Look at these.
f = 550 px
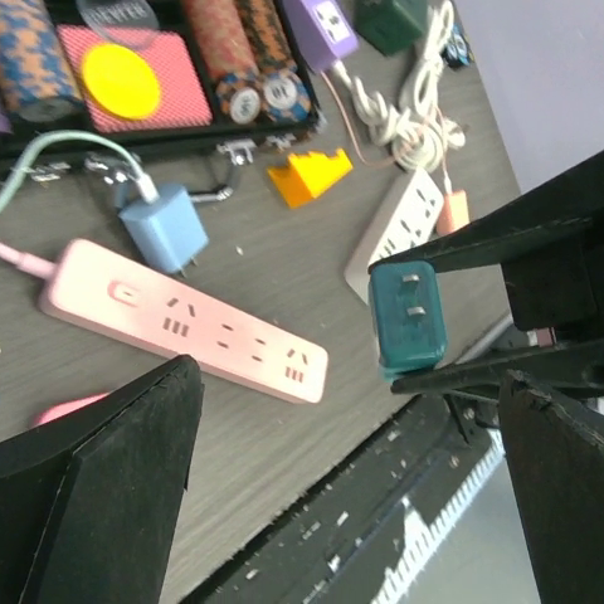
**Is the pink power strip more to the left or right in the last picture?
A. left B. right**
A

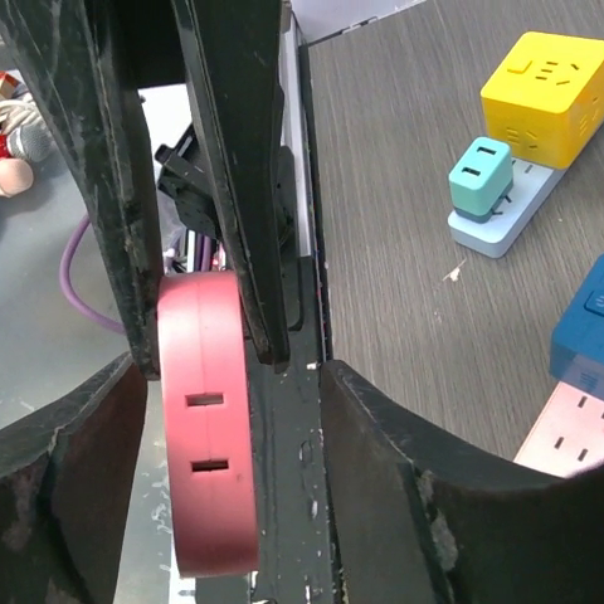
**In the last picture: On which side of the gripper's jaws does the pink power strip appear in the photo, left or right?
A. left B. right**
B

